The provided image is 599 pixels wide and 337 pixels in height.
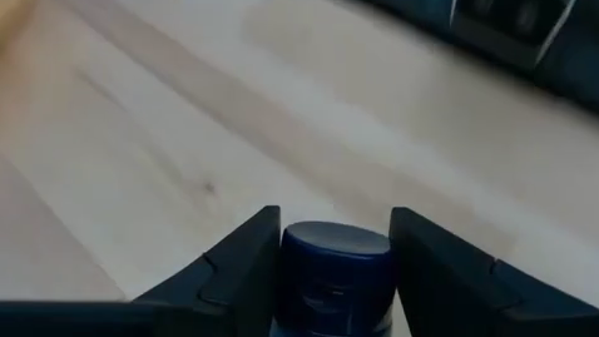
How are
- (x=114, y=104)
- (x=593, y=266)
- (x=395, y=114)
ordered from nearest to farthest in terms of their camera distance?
(x=593, y=266), (x=395, y=114), (x=114, y=104)

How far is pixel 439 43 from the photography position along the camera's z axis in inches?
7.91

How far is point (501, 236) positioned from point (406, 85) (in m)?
0.081

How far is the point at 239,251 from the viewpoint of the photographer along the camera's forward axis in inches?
3.04

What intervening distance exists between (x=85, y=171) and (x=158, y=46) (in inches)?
3.30

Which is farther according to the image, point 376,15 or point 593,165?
point 376,15

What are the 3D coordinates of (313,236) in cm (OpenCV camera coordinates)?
(0.3, 1.6, 9.9)

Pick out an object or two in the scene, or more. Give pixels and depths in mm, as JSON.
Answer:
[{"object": "small dark blue tube", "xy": [327, 287], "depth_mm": 91}]

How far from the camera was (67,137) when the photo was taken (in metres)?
0.237

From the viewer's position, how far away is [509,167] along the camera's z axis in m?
0.176

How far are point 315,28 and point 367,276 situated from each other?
0.163 m

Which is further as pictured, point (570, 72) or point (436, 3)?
point (436, 3)

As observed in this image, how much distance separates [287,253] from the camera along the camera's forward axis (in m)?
0.095

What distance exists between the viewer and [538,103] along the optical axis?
18.2cm

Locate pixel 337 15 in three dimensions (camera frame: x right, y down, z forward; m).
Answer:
(0.021, -0.084, 0.219)

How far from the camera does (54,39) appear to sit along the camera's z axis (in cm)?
26.4

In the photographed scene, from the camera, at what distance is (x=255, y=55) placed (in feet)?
0.732

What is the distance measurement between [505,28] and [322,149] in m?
0.095
